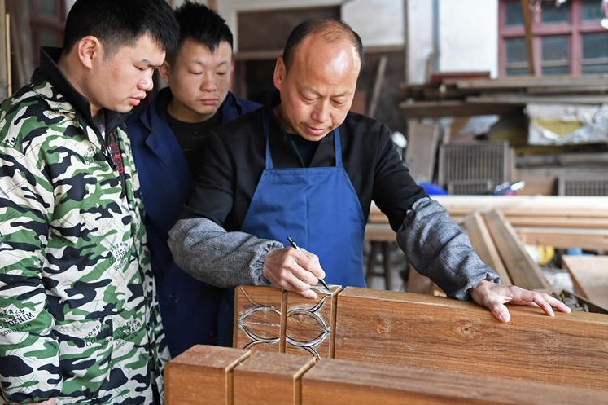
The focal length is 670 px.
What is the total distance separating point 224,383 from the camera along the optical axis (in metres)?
1.04

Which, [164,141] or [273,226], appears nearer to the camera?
[273,226]

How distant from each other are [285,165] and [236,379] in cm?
95

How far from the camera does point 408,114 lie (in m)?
9.43

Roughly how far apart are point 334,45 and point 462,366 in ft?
2.83

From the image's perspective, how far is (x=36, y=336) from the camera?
158 centimetres

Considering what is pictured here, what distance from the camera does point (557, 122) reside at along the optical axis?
8.53 meters

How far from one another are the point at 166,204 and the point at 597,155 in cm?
784

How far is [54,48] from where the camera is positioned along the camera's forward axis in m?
1.85

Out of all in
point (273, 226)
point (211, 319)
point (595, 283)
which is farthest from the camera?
point (595, 283)

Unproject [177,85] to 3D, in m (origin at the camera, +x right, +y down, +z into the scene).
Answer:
(-0.43, -0.40, 2.24)

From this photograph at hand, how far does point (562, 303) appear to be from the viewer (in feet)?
4.71

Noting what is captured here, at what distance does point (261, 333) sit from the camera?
60.2 inches

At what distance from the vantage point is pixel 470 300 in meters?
1.56

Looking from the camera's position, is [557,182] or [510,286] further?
[557,182]

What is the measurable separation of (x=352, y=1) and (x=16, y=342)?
394 inches

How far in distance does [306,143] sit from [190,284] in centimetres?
63

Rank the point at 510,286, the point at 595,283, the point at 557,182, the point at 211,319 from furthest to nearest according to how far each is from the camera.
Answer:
1. the point at 557,182
2. the point at 595,283
3. the point at 211,319
4. the point at 510,286

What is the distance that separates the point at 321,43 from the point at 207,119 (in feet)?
2.42

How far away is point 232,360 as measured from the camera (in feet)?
3.52

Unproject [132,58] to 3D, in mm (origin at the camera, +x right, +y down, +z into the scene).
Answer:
(-458, -384, 1767)

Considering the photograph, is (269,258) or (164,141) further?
(164,141)

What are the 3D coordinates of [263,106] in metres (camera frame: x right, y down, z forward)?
(-0.13, -0.30, 2.05)
